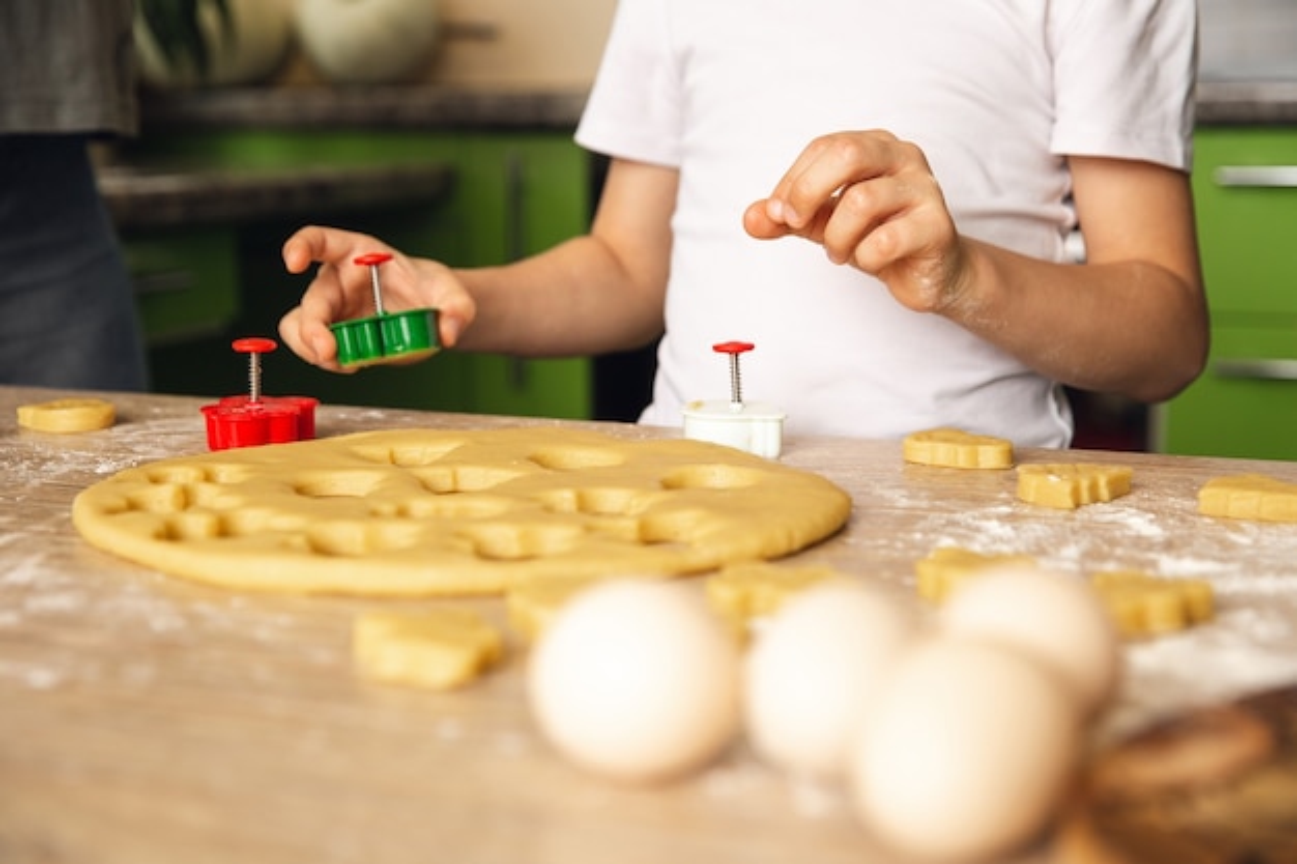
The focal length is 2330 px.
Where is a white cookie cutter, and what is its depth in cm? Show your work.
Position in the image: (736, 425)
Edge pixels: (684, 417), (782, 434)
Span in the image = sqrt((782 - 684)^2 + (434 - 417)^2) = 99 px
True span ≈ 4.3 cm
Depth = focal length * true span / span in the image = 2330 * 4.3 / 99 = 101.2 cm
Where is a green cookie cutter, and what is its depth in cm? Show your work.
Position in the image: (386, 328)
Edge pixels: (332, 324), (440, 342)
Span in the image = sqrt((440 - 332)^2 + (342 - 324)^2) = 109 px
True span ≈ 5.0 cm
Depth = focal length * true span / span in the image = 2330 * 5.0 / 109 = 106.9 cm
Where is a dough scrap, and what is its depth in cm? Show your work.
Position in the image: (458, 508)
Edge pixels: (73, 521), (850, 502)
Span in the image = sqrt((850 - 73)^2 + (521 - 502)^2) = 777 px
True span ≈ 29.8 cm
Depth = focal length * true span / span in the image = 2330 * 29.8 / 777 = 89.4 cm
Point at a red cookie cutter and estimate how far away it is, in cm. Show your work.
Position in the image: (257, 409)
Edge pixels: (208, 429), (309, 396)
Span in the image = sqrt((309 - 208)^2 + (429 - 396)^2) = 106 px
True span ≈ 4.7 cm
Depth = focal length * true span / span in the image = 2330 * 4.7 / 106 = 103.3 cm
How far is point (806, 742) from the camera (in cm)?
67.7
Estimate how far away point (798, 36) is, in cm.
124.2
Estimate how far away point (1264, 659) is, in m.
0.768
